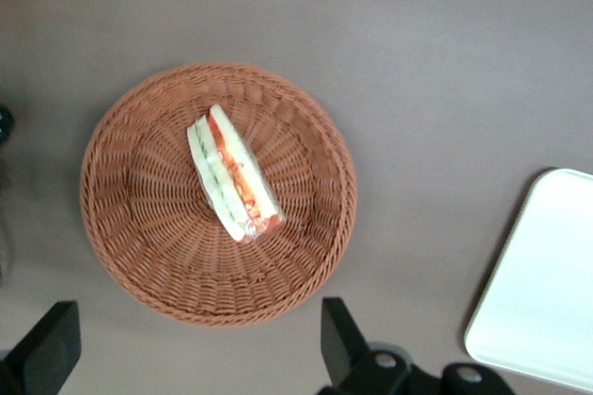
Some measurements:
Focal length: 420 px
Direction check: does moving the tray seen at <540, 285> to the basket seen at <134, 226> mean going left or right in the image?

left

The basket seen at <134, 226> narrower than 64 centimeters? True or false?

true

